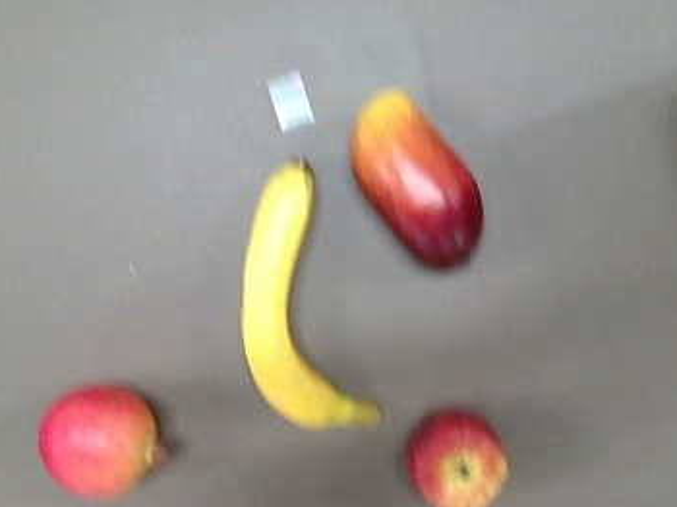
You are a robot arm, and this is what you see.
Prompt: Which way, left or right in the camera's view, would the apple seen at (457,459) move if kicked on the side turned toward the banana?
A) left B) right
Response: B

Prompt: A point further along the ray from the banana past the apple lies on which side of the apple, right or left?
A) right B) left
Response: A

